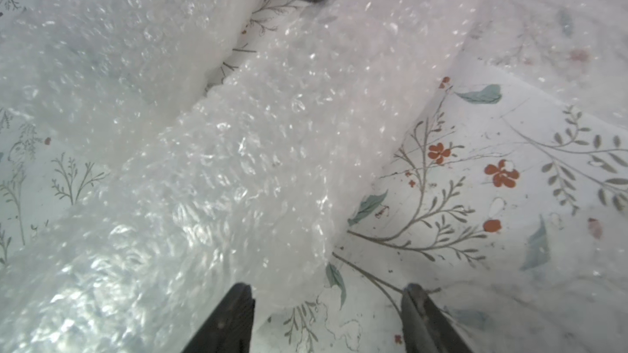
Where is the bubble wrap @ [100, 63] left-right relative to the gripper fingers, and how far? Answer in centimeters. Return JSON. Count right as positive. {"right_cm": -11.8}
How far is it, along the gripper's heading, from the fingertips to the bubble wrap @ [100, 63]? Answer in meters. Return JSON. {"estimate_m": 0.087}
